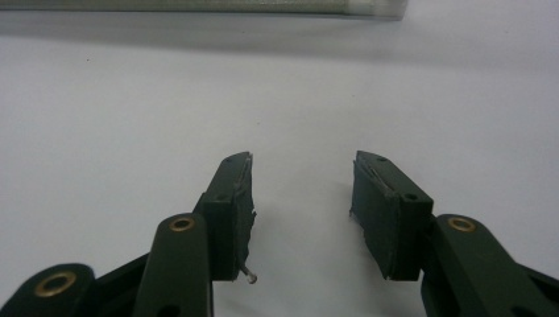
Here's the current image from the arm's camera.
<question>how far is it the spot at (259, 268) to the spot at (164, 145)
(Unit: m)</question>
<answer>0.085 m.</answer>
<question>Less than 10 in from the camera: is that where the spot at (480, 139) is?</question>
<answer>Yes.</answer>
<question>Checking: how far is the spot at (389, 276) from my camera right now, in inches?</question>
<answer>2.9 in.</answer>
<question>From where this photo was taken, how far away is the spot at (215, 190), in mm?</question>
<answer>74 mm.</answer>
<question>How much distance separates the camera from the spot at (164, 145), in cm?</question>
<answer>15.2 cm.</answer>
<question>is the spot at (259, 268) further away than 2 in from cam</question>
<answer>Yes.</answer>
